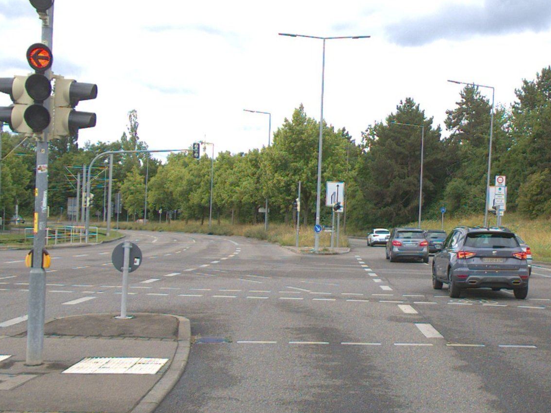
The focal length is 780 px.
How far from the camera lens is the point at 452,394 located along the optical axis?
23.1 ft

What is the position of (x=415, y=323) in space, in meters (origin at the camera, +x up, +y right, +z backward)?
(-1.75, 2.19, -12.08)

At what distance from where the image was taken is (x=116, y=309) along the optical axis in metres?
13.6

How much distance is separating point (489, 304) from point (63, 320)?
8306 millimetres

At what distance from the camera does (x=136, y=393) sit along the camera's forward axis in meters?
6.97

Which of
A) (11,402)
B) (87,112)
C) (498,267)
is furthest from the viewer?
(498,267)

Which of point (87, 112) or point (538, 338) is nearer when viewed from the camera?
point (87, 112)

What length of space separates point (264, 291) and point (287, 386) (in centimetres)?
1060

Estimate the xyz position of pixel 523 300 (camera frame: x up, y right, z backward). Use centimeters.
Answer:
(-191, 526, -1619)

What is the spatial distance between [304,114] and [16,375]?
56.7 metres

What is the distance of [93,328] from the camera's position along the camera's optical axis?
1064 centimetres

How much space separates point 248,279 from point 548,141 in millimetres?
54052

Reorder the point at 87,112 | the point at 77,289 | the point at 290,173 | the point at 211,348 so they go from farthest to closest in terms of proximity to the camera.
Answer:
the point at 290,173 → the point at 77,289 → the point at 211,348 → the point at 87,112

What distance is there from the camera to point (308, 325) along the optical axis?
11.6 m

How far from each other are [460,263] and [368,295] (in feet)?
6.96

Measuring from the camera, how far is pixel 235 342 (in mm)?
10333

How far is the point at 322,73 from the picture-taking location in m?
42.8

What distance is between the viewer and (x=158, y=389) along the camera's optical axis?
7131 mm

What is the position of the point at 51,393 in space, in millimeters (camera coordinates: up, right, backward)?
(-1535, -1909, -6917)

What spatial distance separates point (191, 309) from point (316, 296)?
12.5 feet

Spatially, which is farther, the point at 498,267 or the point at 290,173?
the point at 290,173

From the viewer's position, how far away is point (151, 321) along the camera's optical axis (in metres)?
11.1

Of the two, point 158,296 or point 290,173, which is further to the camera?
point 290,173
